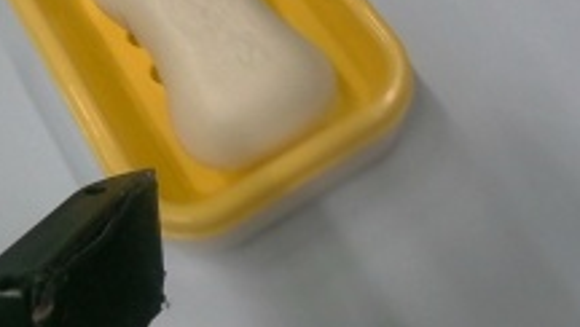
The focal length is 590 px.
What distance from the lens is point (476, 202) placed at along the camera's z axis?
19.3cm

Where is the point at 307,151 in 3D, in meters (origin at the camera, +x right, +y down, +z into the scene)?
(0.005, -0.003, 0.162)

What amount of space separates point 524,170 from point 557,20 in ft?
0.212

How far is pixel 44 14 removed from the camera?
187 millimetres

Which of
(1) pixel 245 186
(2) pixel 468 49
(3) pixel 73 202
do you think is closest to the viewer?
(3) pixel 73 202

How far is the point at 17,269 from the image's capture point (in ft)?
0.222

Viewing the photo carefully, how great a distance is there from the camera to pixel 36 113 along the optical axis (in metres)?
0.213

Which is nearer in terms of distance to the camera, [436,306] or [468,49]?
[436,306]

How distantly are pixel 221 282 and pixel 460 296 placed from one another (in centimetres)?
7.7

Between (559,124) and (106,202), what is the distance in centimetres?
17.1

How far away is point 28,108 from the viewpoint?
214 millimetres

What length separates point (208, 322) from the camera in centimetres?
18.4

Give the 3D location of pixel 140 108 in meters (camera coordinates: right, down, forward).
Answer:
(-0.048, -0.018, 0.194)

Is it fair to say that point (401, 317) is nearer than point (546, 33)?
Yes

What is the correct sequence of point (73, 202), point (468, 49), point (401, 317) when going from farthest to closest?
point (468, 49)
point (401, 317)
point (73, 202)

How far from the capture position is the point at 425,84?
210 millimetres

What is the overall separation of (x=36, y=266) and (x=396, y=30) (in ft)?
0.579

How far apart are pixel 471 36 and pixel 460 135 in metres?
0.041

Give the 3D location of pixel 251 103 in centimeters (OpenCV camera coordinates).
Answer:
(-1.0, -1.7, 16.4)

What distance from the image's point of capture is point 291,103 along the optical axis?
0.166 m

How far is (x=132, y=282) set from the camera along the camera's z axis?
3.31 inches

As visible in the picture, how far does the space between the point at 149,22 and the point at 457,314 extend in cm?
13.0

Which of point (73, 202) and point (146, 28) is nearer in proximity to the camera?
point (73, 202)
